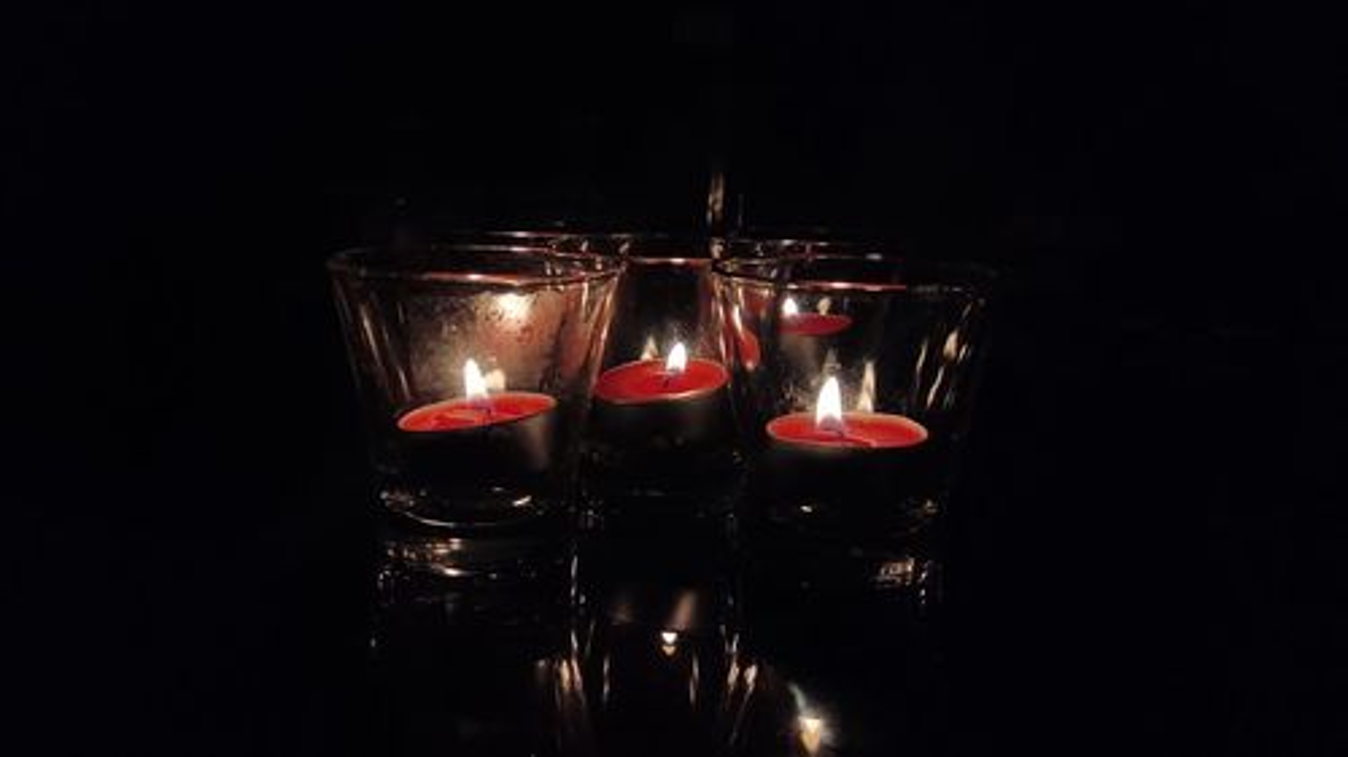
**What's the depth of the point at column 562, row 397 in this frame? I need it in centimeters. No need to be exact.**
35

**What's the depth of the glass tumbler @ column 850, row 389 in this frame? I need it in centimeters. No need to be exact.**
37

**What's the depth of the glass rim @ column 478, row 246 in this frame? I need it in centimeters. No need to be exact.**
39

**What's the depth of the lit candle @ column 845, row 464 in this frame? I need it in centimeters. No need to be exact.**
34

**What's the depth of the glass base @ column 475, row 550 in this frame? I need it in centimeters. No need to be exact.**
33

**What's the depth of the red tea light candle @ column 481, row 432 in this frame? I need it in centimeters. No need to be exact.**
33

